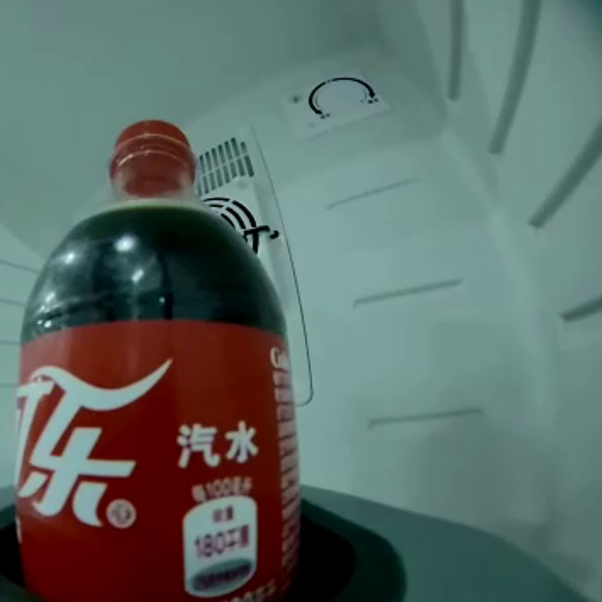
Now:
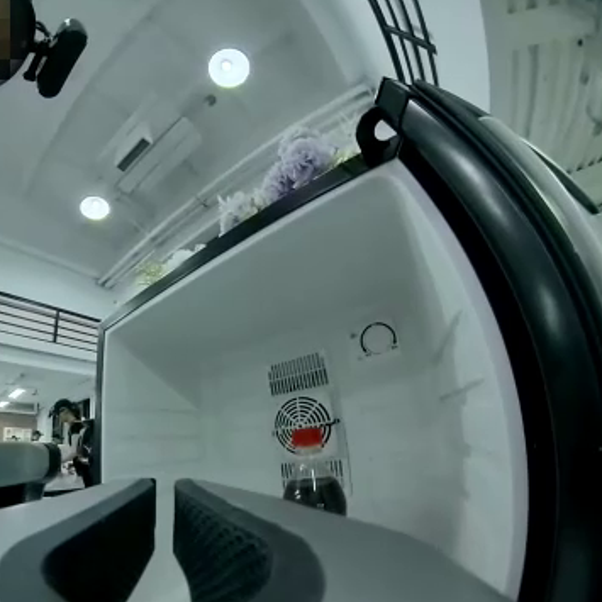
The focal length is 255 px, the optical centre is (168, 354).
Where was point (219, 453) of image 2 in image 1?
hidden
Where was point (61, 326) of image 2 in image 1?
hidden
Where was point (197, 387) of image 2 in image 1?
[59, 239]
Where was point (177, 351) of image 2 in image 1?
[10, 161]
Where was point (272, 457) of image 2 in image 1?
hidden
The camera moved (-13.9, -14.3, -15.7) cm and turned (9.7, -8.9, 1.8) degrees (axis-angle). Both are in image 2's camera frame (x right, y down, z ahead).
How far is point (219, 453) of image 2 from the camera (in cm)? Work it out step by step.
Match in image 1: hidden, so can't triangulate
Estimated depth ≈ 42.4 cm
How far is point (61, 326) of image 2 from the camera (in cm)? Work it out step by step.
Match in image 1: hidden, so can't triangulate
Estimated depth ≈ 467.4 cm
